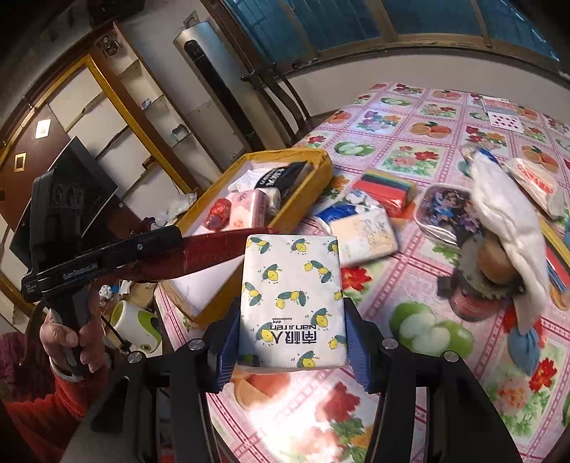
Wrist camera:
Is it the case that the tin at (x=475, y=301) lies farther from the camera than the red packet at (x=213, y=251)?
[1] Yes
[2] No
2
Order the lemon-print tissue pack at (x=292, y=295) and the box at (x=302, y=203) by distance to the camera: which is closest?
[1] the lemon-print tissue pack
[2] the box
1
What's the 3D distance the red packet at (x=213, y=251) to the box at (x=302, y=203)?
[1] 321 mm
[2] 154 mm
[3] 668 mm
2
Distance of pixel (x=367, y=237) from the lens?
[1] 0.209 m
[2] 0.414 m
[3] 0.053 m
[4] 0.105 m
1
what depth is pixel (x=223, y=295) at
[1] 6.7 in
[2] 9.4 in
2
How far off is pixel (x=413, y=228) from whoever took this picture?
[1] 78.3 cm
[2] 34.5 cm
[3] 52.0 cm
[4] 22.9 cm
4
